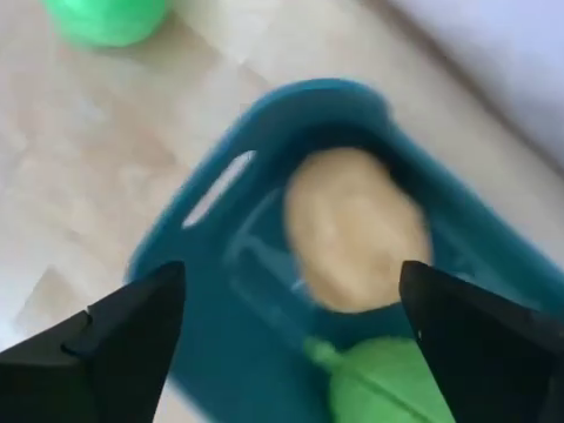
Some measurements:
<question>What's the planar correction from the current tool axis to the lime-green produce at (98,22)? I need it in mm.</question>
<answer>Left: 69 mm; up: 74 mm</answer>
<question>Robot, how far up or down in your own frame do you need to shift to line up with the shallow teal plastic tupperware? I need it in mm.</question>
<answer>Down: 49 mm</answer>
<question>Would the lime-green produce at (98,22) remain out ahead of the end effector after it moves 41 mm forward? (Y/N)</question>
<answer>Y</answer>
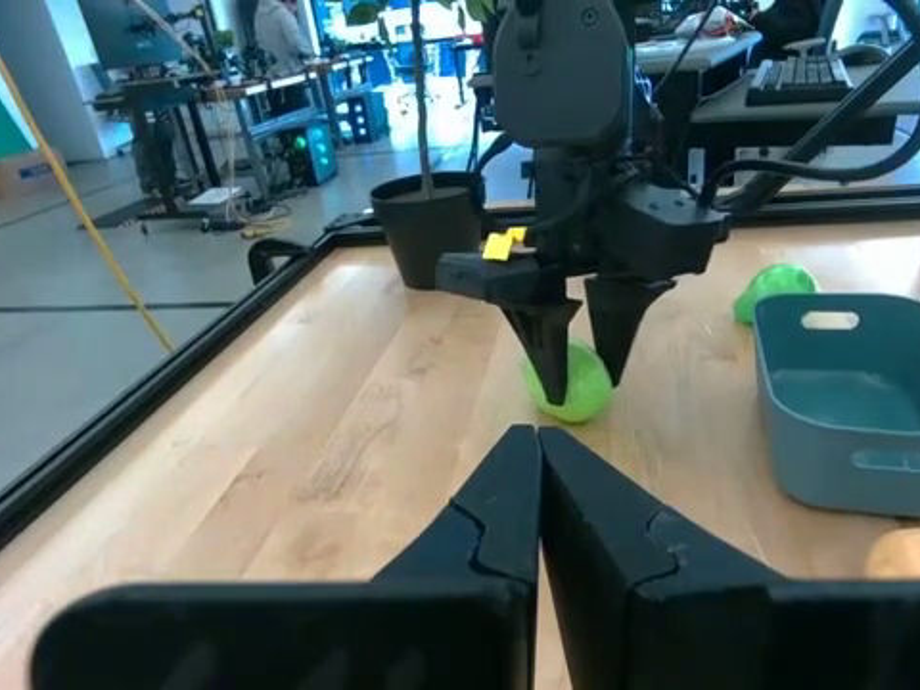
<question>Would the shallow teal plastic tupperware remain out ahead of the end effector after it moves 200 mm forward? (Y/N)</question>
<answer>N</answer>
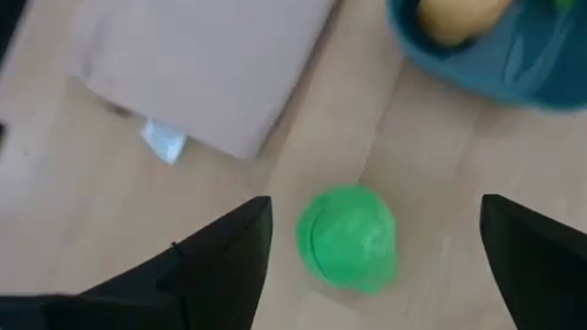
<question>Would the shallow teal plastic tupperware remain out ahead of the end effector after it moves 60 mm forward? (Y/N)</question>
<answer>Y</answer>
